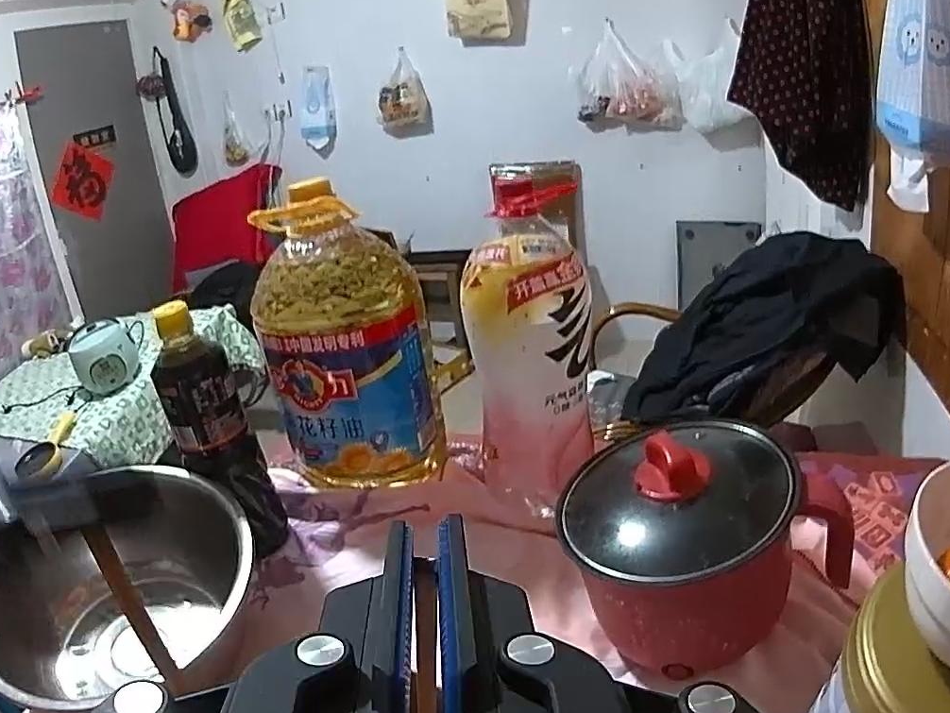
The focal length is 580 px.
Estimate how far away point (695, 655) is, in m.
0.333
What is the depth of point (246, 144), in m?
2.723
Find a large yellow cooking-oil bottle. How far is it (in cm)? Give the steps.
Location: (351, 371)
Edge pixels: (316, 178), (367, 486)
Span in pixels = √((367 - 316)² + (486 - 178)²) = 312 px
Actual span ≈ 29.6 cm
Depth = focal length × actual span / span in pixels = 580 × 29.6 / 312 = 55.0 cm
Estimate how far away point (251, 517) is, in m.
0.544
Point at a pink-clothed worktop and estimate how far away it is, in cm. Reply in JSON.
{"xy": [501, 530], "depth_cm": 53.4}
